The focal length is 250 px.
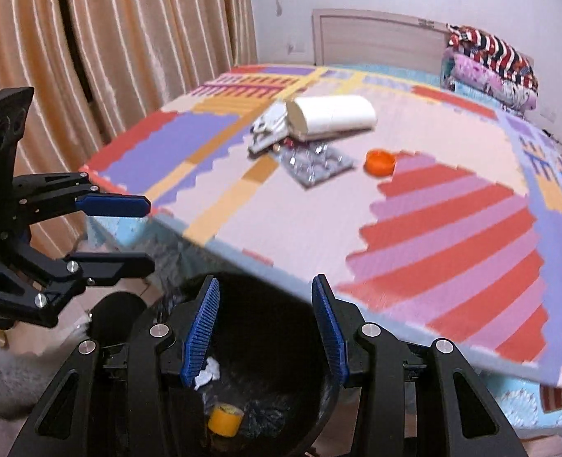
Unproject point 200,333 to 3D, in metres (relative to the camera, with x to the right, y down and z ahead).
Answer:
(-0.030, 0.039, 0.085)

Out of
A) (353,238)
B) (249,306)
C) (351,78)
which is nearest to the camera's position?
(353,238)

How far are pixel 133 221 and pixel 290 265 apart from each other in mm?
622

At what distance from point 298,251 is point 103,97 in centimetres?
140.6

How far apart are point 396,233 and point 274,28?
7.791ft

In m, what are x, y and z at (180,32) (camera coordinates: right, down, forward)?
(-0.640, -1.278, 1.186)

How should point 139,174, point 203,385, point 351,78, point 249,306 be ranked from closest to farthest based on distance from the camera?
point 139,174
point 249,306
point 203,385
point 351,78

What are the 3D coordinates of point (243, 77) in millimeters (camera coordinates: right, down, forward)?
(-81, -339, 493)

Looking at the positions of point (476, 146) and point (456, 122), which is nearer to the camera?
point (476, 146)

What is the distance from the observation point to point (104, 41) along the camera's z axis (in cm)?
81.5

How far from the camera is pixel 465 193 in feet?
0.640

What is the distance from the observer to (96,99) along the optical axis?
0.921m

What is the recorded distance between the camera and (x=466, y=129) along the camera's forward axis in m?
0.276

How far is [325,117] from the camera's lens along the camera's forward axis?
24.7cm

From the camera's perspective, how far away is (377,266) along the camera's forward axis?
161mm

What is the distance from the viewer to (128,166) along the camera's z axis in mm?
291

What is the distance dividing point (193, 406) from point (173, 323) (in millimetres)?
339

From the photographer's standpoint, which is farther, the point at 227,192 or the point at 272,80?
the point at 272,80

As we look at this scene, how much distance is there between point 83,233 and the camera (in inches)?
46.79

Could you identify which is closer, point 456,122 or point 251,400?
point 456,122

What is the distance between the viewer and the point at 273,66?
53.7 cm

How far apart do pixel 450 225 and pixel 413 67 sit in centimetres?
196.9

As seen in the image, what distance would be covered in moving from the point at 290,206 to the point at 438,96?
1.290 feet
